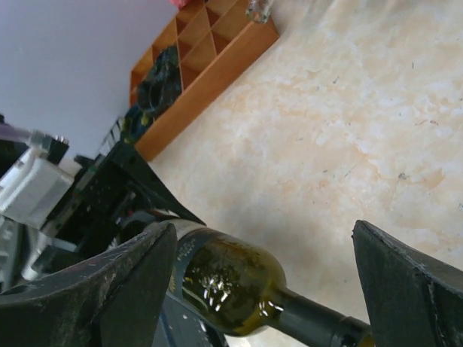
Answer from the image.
L/R offset to the bottle located at <227, 282> from the tips? Answer in cm.
3.0 left

Robot, how far forward along the approach axis is the bottle located at <227, 282> from your fingertips? Answer in cm.
2.0

